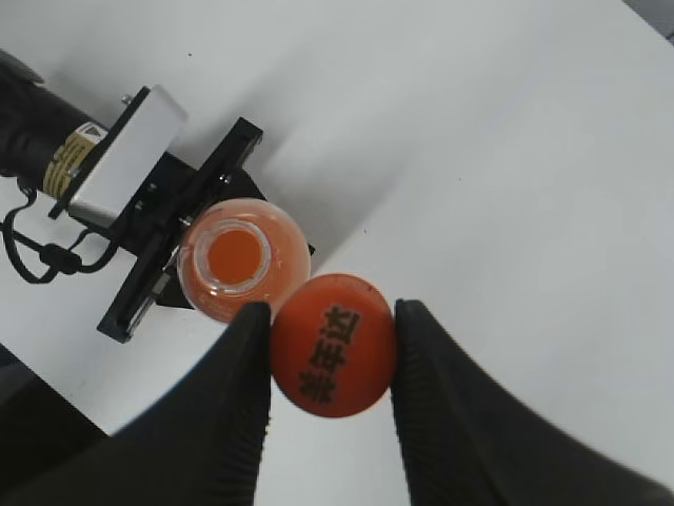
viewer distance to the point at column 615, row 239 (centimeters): 43.7
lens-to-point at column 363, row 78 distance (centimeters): 43.3
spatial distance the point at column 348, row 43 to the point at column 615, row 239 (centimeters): 27.8
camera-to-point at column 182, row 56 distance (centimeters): 42.4
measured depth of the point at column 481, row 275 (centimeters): 42.8
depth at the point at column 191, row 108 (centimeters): 42.1
